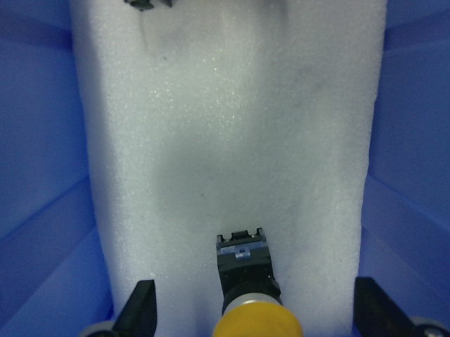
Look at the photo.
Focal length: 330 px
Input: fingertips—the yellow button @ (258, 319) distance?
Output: 0.025 metres
